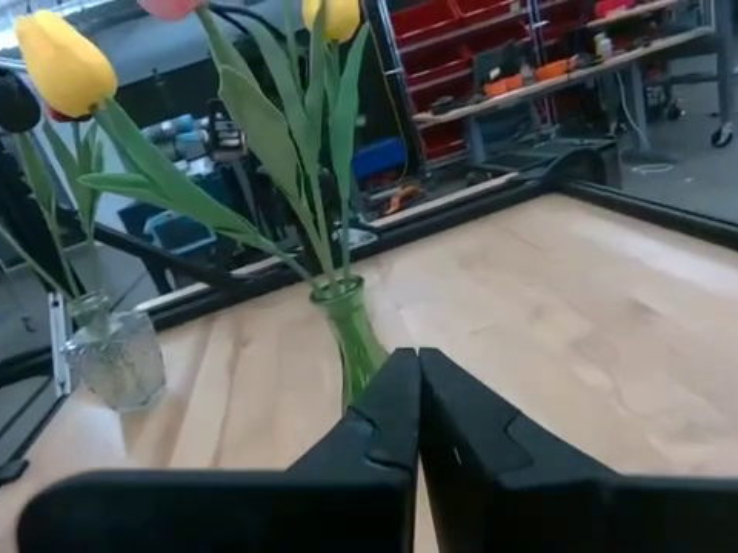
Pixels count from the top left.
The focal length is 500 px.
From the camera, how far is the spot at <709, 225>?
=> 47.0cm
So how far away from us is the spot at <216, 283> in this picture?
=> 73.4cm
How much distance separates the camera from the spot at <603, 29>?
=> 351.5cm
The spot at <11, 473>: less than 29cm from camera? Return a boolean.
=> false
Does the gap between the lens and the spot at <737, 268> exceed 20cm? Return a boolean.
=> true
